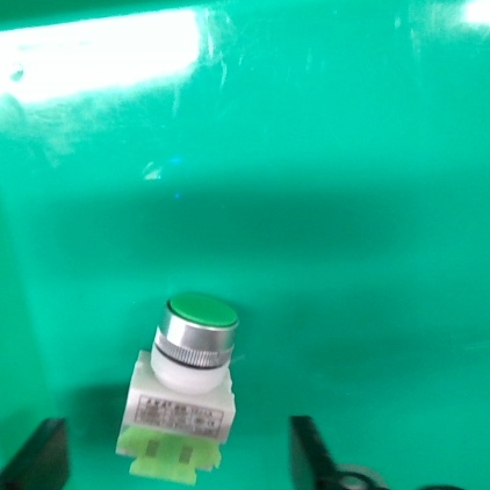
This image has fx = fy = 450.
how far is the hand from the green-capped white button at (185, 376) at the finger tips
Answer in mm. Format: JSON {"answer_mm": 34}
